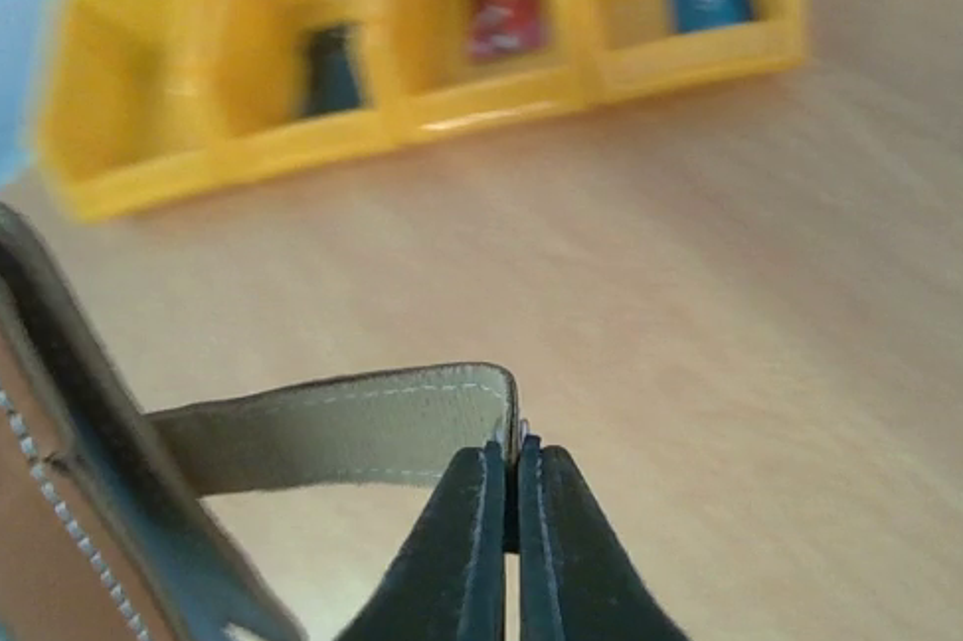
- the wallet from gripper fingertips: 51 mm
